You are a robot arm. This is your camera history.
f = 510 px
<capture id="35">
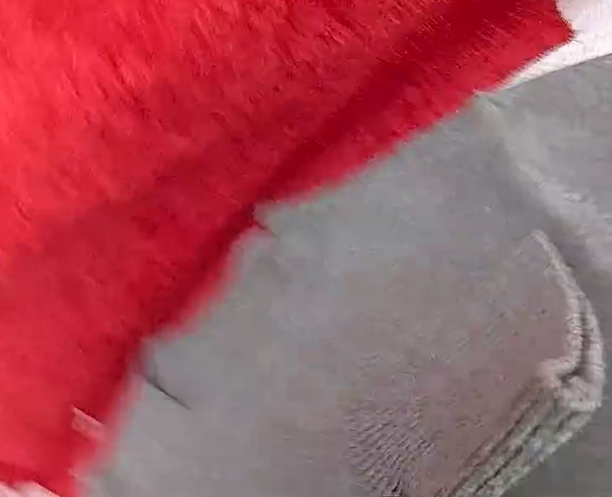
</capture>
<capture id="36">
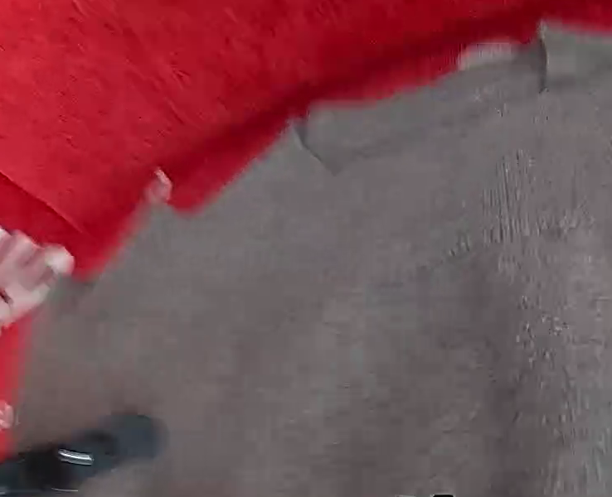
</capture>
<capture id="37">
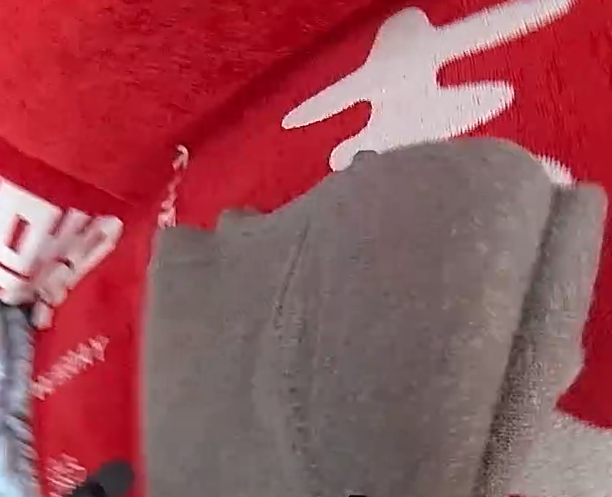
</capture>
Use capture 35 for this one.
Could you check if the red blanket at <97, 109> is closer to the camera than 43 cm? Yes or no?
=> yes
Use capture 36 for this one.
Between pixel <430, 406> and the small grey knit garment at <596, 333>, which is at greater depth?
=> pixel <430, 406>
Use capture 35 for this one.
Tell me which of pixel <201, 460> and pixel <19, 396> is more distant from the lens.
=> pixel <19, 396>
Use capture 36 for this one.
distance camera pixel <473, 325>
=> 16.7 cm
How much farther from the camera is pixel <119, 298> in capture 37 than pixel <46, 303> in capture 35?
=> 29.9 cm
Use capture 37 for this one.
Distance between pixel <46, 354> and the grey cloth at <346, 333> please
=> 71.9 cm
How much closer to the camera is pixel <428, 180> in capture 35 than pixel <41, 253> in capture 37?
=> 43.4 cm
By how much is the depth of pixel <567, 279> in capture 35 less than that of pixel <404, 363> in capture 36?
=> 5.3 cm
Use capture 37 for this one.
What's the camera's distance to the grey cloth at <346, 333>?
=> 13.5 cm
